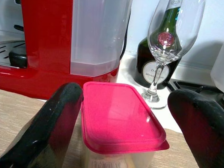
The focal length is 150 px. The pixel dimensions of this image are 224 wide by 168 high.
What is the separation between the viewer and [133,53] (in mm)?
423

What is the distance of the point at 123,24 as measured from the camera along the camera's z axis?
23.1cm

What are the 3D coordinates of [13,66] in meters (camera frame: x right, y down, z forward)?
(-0.150, -0.027, 0.232)

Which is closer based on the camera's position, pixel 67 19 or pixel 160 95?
pixel 67 19

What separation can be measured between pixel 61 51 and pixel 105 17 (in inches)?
2.88

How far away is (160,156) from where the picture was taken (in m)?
0.169

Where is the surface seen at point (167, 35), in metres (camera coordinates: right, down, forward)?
(0.101, -0.088, 0.273)

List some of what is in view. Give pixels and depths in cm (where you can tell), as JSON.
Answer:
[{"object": "dark bottle", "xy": [156, 64]}, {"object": "pink lid", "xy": [120, 120], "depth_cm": 12.0}]

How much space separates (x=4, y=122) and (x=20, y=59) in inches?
3.85

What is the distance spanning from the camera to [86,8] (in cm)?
18.1

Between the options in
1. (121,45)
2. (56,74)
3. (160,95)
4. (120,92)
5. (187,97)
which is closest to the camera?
(187,97)

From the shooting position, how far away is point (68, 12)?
0.181 meters

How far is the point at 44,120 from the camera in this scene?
0.203ft

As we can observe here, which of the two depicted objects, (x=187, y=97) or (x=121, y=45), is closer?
(x=187, y=97)

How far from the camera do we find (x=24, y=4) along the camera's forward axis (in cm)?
18.2

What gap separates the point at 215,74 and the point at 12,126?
1.110 feet

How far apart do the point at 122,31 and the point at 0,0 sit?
13.88 inches

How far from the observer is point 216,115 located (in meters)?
0.065
